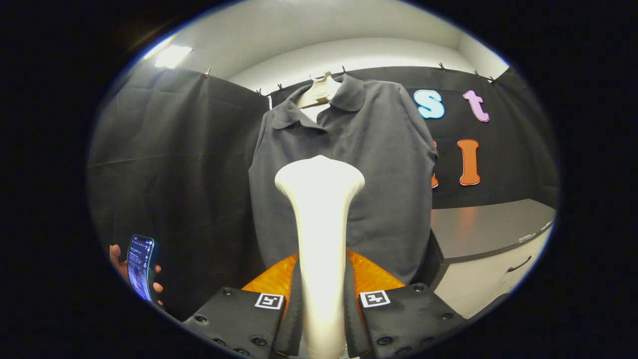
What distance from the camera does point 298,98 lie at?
0.402m

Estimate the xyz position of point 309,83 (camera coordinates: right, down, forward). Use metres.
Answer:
(-0.124, -1.019, 1.140)

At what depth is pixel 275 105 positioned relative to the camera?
4.201 ft

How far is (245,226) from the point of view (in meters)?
0.872

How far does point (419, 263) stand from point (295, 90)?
153.2 centimetres

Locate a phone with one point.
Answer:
(141, 267)

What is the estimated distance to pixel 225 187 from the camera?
0.781 m

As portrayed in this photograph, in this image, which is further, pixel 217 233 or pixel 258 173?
pixel 217 233

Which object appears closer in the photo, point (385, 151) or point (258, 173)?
point (385, 151)

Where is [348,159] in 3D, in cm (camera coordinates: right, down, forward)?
(4.9, -6.0, 31.8)

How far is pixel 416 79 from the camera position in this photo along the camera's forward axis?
0.768 m

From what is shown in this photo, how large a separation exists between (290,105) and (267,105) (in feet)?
3.745

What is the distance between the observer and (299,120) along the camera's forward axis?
0.357 meters

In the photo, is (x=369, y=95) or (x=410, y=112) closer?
(x=410, y=112)

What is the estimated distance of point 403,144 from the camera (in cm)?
27.4

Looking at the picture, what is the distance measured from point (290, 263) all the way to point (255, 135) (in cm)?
116.9

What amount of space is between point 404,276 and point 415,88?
1207mm

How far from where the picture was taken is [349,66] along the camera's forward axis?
107.0 cm
